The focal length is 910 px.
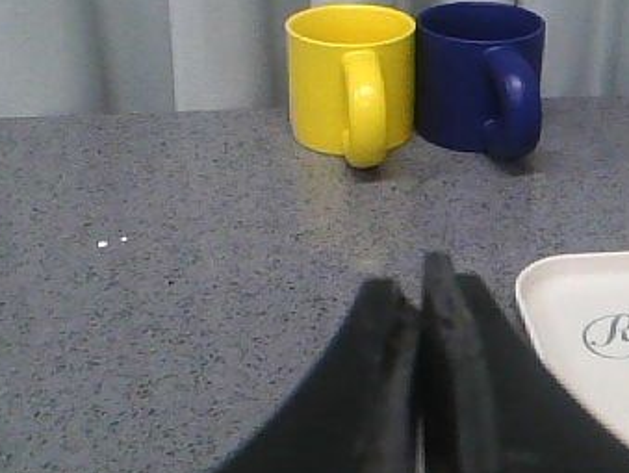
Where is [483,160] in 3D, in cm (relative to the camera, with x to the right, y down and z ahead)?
(11.2, -5.0, 59.9)

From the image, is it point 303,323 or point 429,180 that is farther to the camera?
point 429,180

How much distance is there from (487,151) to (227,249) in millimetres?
195

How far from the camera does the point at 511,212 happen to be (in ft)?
1.768

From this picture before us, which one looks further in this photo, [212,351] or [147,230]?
[147,230]

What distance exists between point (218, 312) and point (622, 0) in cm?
39.9

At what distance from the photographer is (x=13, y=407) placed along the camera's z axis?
42.3 cm

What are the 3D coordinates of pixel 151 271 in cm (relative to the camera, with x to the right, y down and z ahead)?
(-8.6, 1.8, 50.6)

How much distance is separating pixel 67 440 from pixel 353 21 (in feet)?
1.172

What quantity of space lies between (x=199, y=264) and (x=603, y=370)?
221 mm

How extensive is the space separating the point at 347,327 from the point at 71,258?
0.437m

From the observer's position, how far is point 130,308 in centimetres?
47.9

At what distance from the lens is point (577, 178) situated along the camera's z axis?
1.873 feet

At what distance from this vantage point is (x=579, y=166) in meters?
0.585

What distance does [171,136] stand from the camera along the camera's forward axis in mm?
652

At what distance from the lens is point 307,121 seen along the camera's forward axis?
61.8 centimetres

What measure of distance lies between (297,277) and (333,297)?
0.026 m

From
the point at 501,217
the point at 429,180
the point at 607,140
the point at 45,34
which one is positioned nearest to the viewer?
the point at 501,217

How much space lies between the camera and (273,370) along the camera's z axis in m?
0.430

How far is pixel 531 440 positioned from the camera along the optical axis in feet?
0.255

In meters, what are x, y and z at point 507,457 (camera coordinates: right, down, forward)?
(0.016, 0.018, 0.075)

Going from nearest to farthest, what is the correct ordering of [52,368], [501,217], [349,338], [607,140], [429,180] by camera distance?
1. [349,338]
2. [52,368]
3. [501,217]
4. [429,180]
5. [607,140]

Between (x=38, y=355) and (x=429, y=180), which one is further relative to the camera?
(x=429, y=180)
